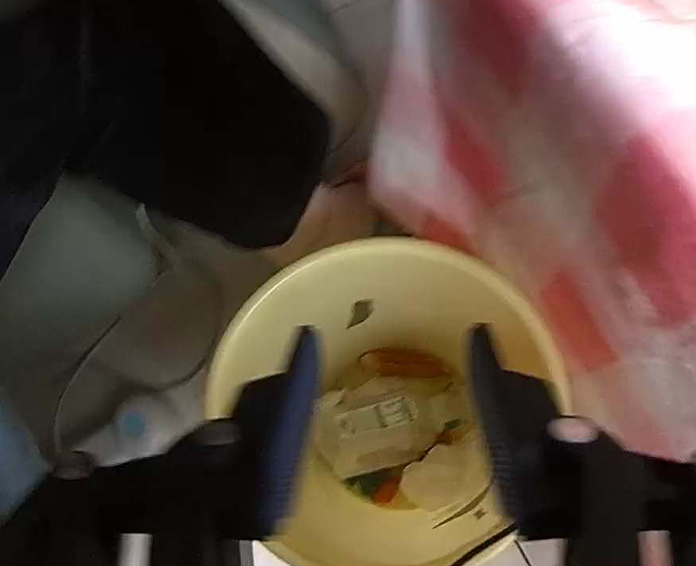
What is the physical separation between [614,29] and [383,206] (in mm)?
286

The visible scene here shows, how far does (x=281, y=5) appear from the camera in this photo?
39.2cm

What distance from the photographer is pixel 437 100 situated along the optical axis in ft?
0.923

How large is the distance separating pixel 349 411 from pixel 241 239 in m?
0.194

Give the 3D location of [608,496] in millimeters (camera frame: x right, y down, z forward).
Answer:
(38, 34, 62)

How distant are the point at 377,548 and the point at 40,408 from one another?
50.4 centimetres

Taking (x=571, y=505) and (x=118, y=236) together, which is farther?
(x=118, y=236)

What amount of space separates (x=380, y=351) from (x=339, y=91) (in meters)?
0.275

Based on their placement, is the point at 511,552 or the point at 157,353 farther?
the point at 157,353

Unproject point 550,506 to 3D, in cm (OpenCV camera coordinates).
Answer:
(3.1, 3.7, 6.9)

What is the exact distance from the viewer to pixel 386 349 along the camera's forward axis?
507 millimetres

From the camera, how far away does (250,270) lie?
60.3 cm

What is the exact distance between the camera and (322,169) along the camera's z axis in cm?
38.0

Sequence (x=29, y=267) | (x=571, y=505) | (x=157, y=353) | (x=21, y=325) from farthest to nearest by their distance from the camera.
(x=157, y=353) → (x=21, y=325) → (x=29, y=267) → (x=571, y=505)

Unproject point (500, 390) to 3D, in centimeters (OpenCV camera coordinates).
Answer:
(3.1, 2.2, 9.5)

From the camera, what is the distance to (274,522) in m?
0.073

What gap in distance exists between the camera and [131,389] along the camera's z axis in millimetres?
572

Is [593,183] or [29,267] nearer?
[593,183]

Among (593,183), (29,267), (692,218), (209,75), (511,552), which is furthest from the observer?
(511,552)

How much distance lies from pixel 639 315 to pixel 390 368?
1.155ft

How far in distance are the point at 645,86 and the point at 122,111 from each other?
25.0 cm

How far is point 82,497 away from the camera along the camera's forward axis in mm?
71

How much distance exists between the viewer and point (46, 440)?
1.815 feet
